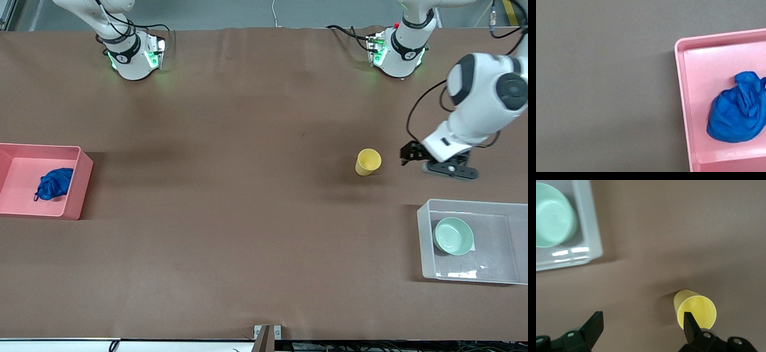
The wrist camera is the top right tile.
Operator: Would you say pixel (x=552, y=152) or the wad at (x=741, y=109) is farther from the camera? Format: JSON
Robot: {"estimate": "pixel (x=552, y=152)"}
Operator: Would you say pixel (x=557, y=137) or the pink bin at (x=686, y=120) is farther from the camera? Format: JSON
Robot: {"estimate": "pixel (x=557, y=137)"}
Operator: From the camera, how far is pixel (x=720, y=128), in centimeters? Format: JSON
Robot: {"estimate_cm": 58.5}
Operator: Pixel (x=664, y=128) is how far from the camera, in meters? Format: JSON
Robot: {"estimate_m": 0.623}
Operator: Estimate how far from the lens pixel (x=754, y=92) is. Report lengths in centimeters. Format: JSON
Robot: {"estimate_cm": 56.0}
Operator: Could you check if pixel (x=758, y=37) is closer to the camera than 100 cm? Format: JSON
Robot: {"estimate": true}
